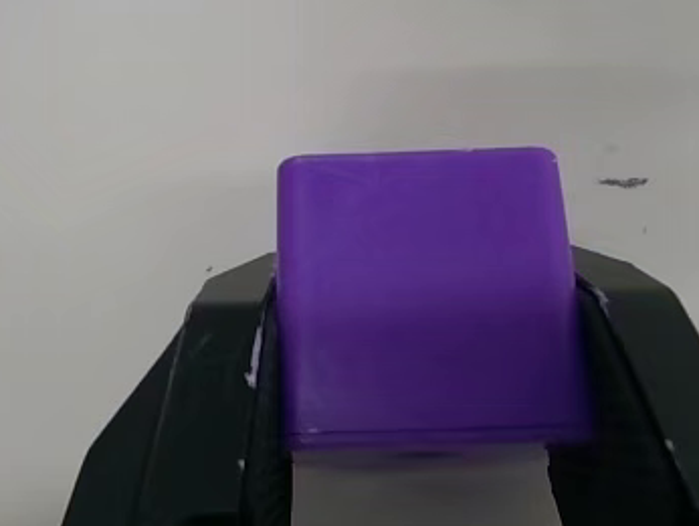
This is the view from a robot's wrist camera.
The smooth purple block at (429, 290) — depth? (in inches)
Approximately 3.0 in.
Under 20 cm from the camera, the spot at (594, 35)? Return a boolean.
True
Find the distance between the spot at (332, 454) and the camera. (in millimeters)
Roughly 75 mm from the viewpoint.
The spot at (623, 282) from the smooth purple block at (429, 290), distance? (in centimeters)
2.0 cm or so.
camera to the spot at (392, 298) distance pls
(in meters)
Close to 0.077 m.
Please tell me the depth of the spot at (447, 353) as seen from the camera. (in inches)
That's 3.0 in.
